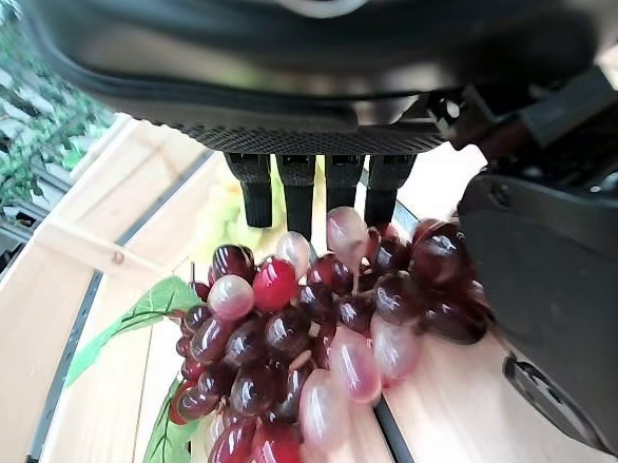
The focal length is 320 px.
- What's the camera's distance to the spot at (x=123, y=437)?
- 234 mm
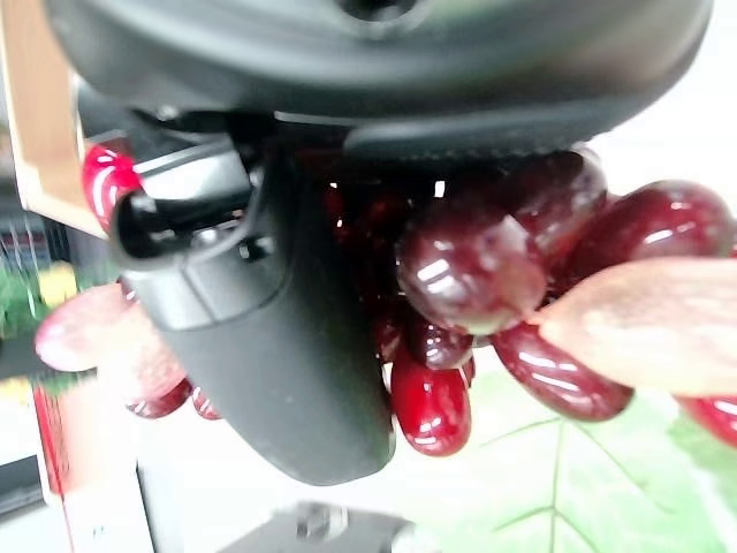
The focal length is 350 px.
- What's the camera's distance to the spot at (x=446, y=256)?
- 61 mm
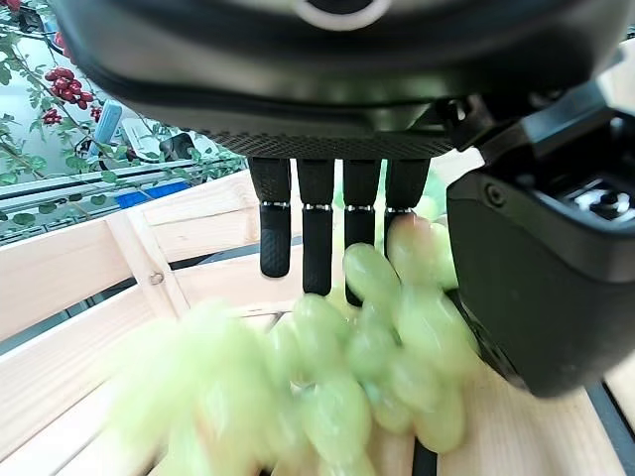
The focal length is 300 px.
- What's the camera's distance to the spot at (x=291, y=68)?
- 50 mm
